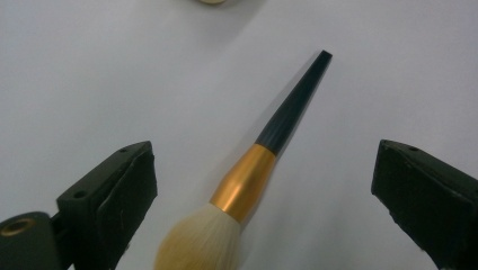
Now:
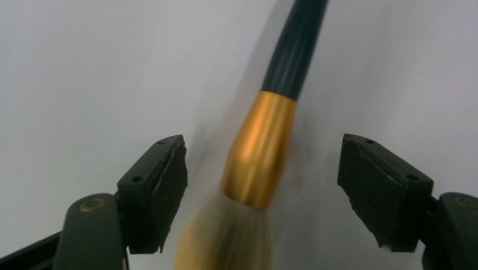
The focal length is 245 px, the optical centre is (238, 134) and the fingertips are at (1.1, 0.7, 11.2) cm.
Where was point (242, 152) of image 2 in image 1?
[233, 176]
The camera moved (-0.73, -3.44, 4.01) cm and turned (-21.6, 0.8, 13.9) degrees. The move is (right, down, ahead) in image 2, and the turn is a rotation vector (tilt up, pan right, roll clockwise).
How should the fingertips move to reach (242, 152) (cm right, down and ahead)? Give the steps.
In image 1: (233, 176)
Lens distortion: small
Without the rotation = (233, 176) rotated by (21.6, -0.8, -13.9) degrees = (229, 84)
Parallax in y = 84 - 152 = -68 px
Pixels from centre = 84 - 134 = -50 px
Depth = (focal length · move down - pixels from centre · move ahead) / parallax = (245 · (-3.44) - (-50) · 4.01) / (-68) = (-842.8 - (-200.5)) / (-68) = -642.3 / (-68) = 9.4 cm
Right of the camera = (x - centre x) · depth / focal length = (242 - 238) · 9.4 / 245 = 0.2 cm
Down from the camera = (y - centre y) · depth / focal length = (152 - 134) · 9.4 / 245 = 0.7 cm
From the fingertips = (right, down, depth) - fingertips = (0.2, 0.7, 9.4) - (1.1, 0.7, 11.2) = (-0.9, 0.0, -1.8) cm
Would the fingertips close on that exact spot? yes
